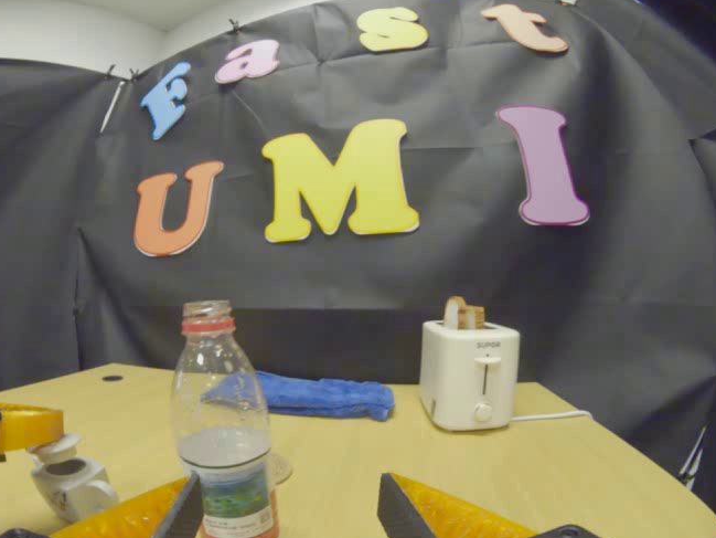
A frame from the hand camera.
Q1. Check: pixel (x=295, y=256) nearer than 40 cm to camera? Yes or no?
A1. no

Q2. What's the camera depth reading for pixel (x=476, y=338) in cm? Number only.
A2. 40.9

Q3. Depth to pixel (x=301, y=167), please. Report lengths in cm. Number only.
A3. 74.8

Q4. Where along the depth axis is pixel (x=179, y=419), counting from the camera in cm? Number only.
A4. 14.3

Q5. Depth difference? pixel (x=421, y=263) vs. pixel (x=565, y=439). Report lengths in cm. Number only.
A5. 28.6

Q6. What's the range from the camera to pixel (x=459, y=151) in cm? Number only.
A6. 64.7

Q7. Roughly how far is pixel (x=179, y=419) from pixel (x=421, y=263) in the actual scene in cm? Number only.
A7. 54.3

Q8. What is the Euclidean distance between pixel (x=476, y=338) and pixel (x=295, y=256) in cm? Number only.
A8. 42.4

